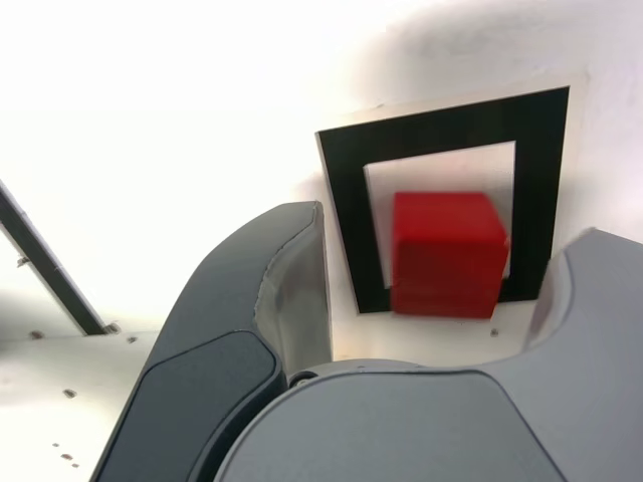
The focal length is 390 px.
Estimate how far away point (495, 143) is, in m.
0.159
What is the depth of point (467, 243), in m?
0.144
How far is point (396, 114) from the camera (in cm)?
15.9
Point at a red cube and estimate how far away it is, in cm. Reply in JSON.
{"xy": [449, 236], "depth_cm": 14.5}
